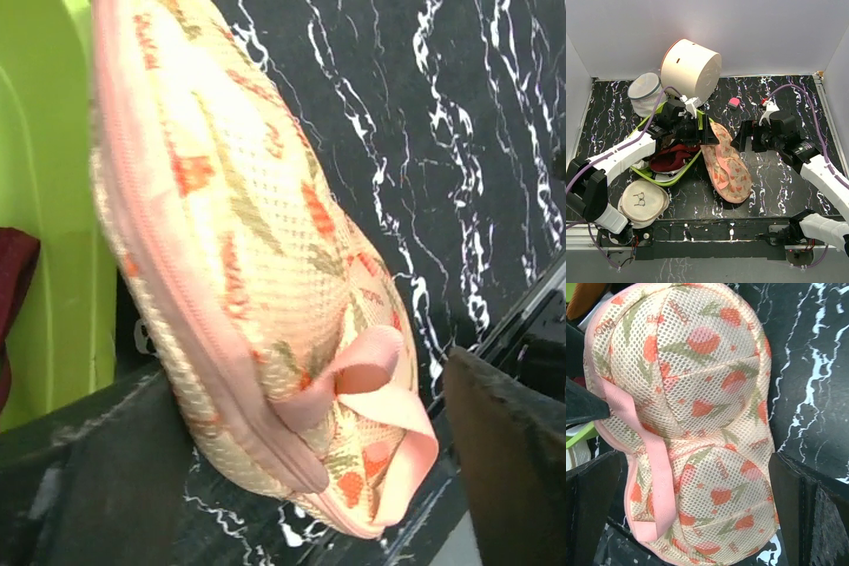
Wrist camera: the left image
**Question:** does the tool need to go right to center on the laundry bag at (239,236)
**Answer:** no

